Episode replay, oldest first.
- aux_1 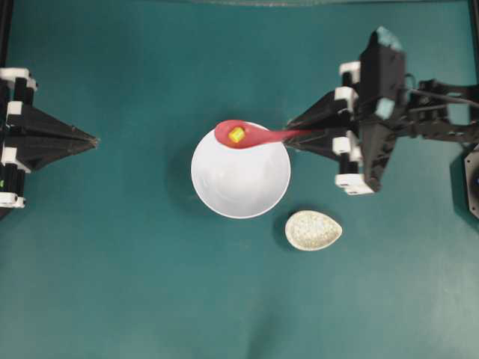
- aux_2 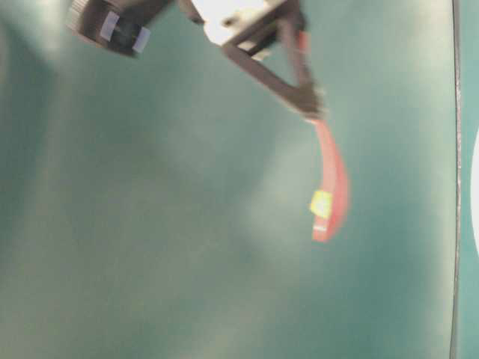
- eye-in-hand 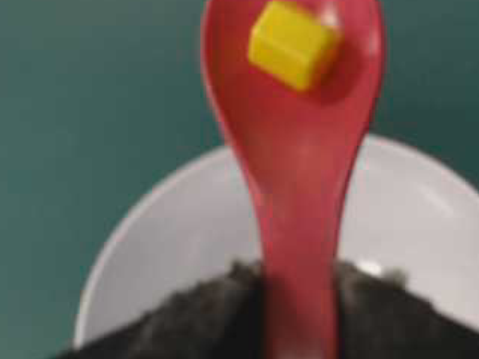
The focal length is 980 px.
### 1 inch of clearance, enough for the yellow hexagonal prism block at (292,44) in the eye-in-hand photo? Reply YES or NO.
YES

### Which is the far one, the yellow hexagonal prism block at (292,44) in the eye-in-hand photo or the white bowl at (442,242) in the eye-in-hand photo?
the white bowl

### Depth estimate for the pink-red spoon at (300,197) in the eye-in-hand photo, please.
6.2 inches

